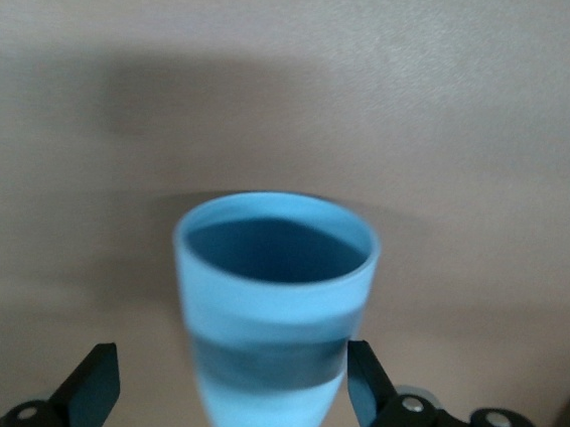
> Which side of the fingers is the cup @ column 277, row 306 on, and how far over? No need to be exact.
17 mm right
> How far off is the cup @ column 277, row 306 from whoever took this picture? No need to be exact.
132 mm
